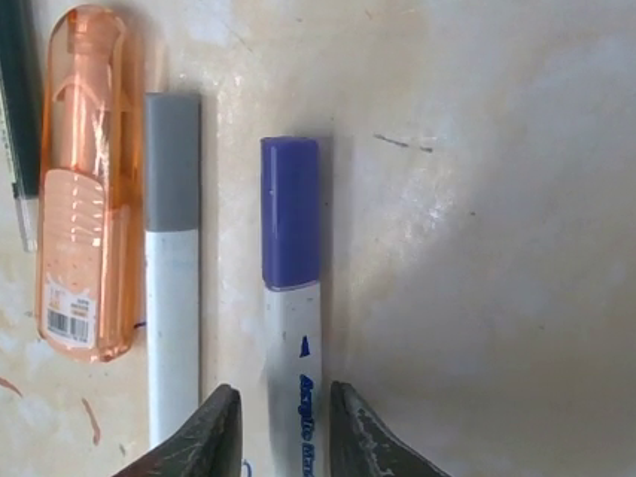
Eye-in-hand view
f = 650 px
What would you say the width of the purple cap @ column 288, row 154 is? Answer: 12 mm
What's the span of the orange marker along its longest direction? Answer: 84 mm
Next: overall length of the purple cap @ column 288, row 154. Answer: 31 mm
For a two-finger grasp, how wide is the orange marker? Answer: 25 mm
